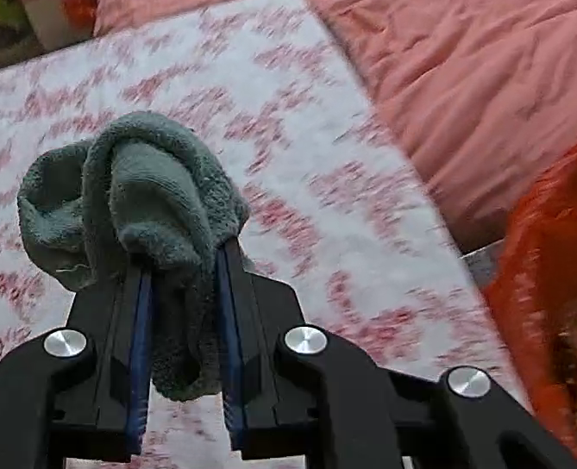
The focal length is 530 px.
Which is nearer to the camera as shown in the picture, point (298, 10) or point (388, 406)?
point (388, 406)

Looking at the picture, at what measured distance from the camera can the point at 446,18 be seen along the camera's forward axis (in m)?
0.84

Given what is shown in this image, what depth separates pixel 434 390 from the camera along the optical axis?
3.03 inches

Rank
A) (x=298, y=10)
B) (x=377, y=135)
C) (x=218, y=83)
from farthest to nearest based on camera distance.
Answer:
(x=298, y=10), (x=218, y=83), (x=377, y=135)

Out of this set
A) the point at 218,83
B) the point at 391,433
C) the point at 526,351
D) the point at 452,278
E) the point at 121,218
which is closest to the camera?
the point at 391,433

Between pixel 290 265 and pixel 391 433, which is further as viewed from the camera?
pixel 290 265

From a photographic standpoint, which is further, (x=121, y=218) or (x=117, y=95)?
(x=117, y=95)

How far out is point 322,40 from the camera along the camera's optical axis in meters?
0.40

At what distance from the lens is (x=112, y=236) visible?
104 millimetres

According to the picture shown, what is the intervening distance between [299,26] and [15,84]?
0.882 ft

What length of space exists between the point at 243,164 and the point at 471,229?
1.283 feet

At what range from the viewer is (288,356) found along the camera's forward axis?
2.98 inches

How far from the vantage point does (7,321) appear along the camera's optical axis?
0.27 metres

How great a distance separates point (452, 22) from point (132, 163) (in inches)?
34.12

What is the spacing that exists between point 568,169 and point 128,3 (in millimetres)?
1094

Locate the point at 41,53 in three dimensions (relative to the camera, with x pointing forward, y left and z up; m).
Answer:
(1.936, 1.015, 0.730)

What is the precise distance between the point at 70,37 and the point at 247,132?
188.5cm

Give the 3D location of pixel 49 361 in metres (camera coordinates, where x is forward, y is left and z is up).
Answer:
(0.068, 0.032, -0.019)

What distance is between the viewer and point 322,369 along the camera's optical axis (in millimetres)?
73

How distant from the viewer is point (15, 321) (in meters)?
0.27

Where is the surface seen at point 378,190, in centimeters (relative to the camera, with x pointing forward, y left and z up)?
(29.9, -5.1, 2.3)

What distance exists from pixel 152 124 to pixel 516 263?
21.5 cm

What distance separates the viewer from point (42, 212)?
120mm
